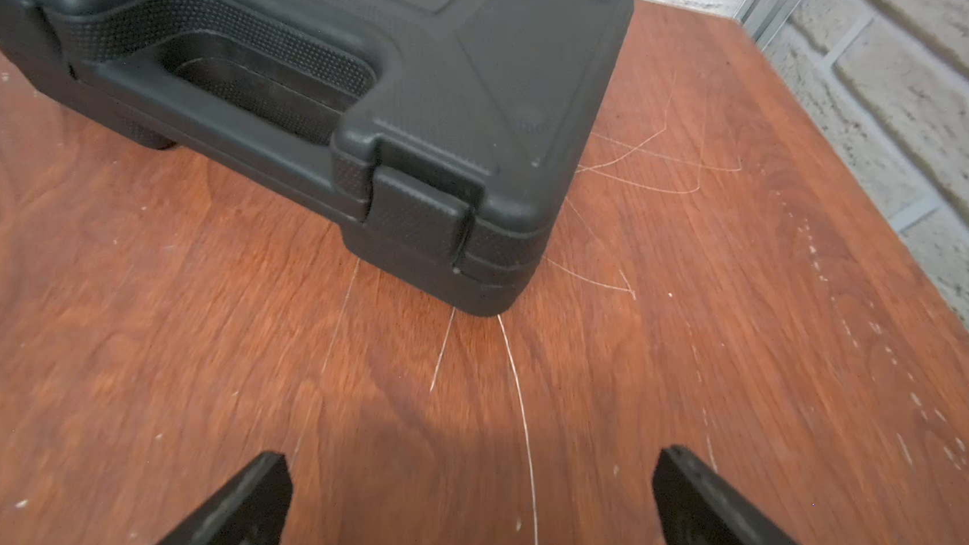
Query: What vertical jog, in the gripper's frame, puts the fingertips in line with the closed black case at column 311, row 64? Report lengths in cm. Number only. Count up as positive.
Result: 8.2
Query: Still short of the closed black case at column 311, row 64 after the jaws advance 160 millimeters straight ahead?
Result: No.
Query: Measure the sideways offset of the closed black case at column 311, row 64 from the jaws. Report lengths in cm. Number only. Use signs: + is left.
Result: 6.3
